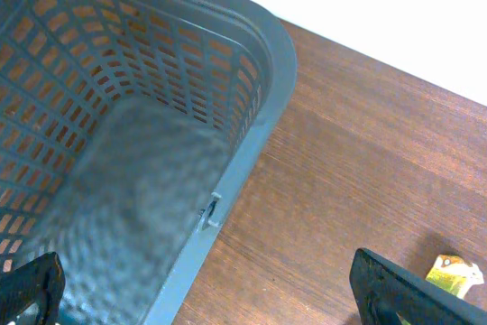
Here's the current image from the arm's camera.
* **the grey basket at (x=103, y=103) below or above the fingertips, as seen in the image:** above
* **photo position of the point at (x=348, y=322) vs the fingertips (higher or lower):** lower
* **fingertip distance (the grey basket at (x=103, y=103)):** 441 millimetres
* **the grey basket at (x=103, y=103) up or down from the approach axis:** down
